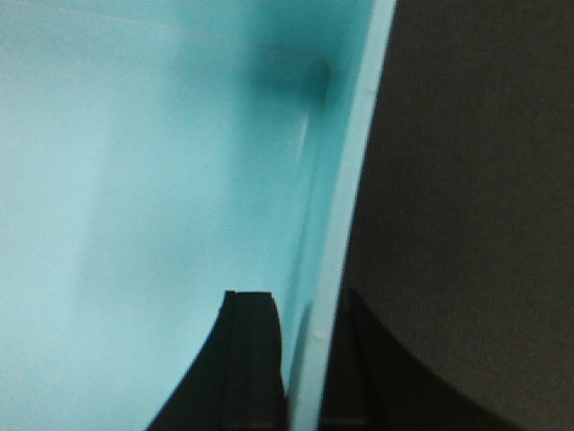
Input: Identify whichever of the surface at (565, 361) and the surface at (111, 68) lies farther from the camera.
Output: The surface at (565, 361)
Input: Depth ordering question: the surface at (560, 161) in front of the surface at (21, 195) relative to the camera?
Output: No
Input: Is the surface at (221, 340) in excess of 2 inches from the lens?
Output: Yes
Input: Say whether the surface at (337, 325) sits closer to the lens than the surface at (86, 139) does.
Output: Yes
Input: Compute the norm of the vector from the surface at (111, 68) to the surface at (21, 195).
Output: 2.5 inches
